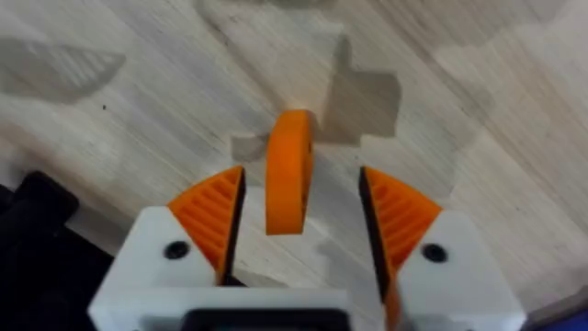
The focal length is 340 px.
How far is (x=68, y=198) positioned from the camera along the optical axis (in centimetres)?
28.6

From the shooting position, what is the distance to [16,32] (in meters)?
0.230

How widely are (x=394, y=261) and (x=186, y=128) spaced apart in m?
0.176

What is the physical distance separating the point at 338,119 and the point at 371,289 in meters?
0.167

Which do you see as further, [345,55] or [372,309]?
[372,309]

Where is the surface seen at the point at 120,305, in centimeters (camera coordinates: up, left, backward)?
(-4.9, 6.0, -11.3)

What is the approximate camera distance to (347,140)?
0.242m

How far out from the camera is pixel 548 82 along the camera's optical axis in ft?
0.690

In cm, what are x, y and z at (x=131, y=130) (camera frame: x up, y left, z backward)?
(2.3, 12.6, -25.5)

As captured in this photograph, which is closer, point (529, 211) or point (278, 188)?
point (278, 188)

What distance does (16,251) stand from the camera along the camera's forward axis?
0.271 meters

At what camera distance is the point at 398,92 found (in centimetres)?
22.2

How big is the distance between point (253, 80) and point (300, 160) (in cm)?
7.9

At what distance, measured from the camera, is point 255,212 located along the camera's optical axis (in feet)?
0.917

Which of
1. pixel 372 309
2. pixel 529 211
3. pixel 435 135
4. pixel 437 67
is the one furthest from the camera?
pixel 372 309

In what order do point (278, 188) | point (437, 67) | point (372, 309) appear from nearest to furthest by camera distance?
point (278, 188) → point (437, 67) → point (372, 309)

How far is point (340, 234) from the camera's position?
0.922ft

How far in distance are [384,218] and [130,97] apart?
19.5 cm

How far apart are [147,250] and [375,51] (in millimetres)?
170

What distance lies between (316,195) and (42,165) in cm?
22.9

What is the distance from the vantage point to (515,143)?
23.1 cm

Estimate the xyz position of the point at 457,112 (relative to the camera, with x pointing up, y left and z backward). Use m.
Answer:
(0.032, -0.107, -0.224)

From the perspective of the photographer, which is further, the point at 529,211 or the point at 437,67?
the point at 529,211
